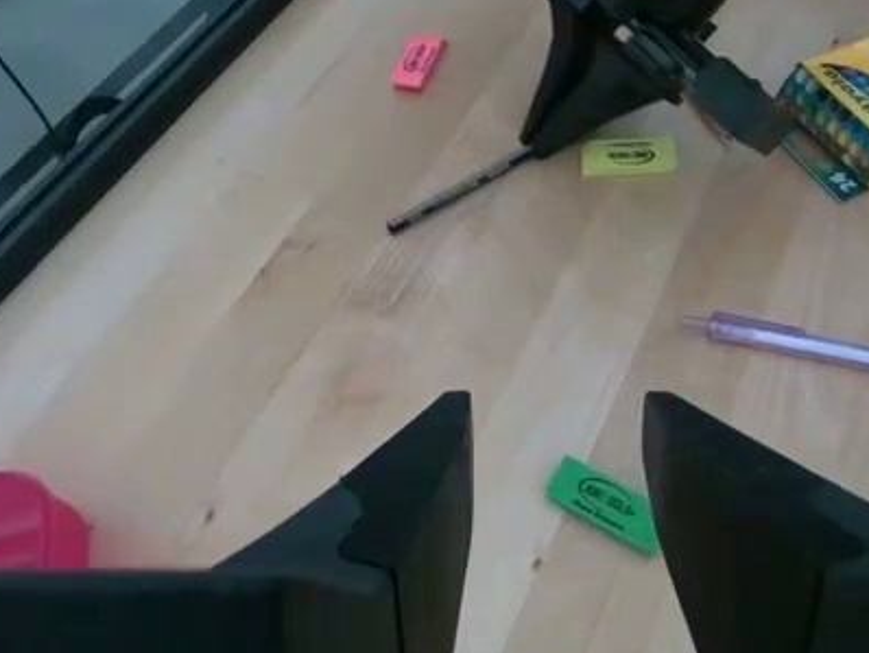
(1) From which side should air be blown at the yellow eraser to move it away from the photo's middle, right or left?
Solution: Left
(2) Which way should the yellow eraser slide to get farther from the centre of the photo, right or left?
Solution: Right
